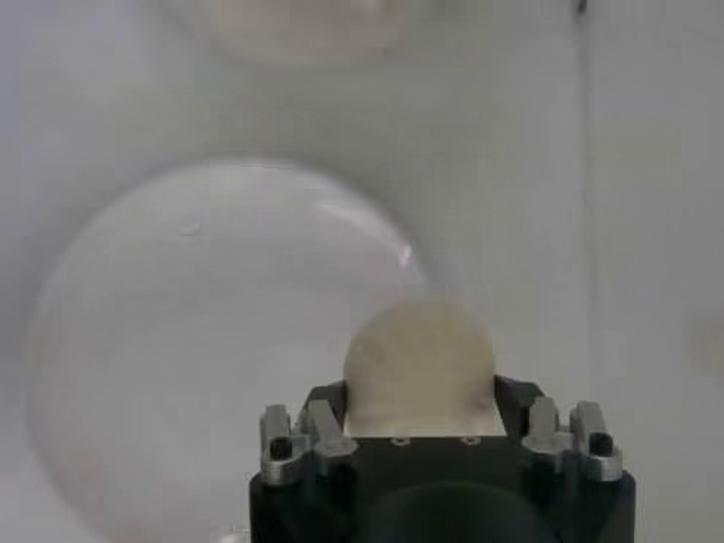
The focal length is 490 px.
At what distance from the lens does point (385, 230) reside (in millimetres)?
465

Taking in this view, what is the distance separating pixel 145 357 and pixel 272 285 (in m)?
0.11

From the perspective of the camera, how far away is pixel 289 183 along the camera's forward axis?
1.437 feet

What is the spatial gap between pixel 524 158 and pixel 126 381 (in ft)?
1.42

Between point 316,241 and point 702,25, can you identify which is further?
point 702,25

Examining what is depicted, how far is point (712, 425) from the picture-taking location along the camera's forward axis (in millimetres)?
455

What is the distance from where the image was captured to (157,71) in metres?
0.41

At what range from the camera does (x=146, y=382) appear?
397mm

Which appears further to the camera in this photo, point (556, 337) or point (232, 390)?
point (556, 337)

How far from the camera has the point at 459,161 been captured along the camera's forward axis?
49.7cm

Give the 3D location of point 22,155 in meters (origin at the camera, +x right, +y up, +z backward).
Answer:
(-0.251, 0.086, -0.384)

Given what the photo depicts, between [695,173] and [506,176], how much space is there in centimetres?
19.9

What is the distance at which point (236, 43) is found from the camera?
0.43m

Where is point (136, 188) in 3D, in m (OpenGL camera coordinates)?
(-0.179, 0.066, -0.406)

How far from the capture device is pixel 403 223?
18.72 inches

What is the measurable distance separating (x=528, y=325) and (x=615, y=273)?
103 millimetres

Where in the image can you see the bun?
[420,368]

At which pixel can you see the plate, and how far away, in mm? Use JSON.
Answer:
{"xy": [193, 340], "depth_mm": 409}

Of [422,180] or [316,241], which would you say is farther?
[422,180]
